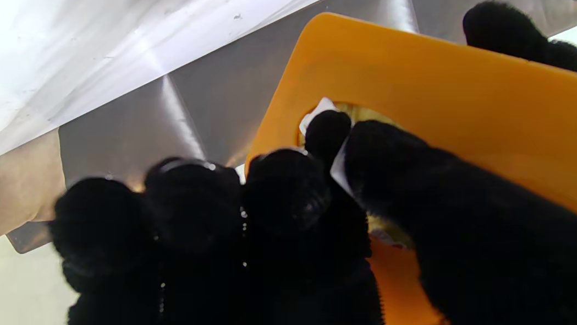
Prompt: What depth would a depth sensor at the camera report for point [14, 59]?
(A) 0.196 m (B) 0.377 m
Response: (A)

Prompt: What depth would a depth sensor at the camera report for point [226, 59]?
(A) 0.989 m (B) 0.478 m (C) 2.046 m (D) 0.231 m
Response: (B)

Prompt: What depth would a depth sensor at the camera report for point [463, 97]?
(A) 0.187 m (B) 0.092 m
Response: (B)

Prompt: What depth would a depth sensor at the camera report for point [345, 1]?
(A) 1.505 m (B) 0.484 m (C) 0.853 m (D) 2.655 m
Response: (B)

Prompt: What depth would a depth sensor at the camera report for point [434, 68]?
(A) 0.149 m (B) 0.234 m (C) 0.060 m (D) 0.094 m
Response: (D)

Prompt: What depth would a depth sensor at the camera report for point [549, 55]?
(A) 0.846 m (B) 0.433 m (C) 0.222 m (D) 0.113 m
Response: (D)

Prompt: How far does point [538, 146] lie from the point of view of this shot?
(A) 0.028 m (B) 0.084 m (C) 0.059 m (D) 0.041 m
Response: (B)

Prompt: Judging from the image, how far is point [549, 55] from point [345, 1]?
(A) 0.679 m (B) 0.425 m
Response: (B)

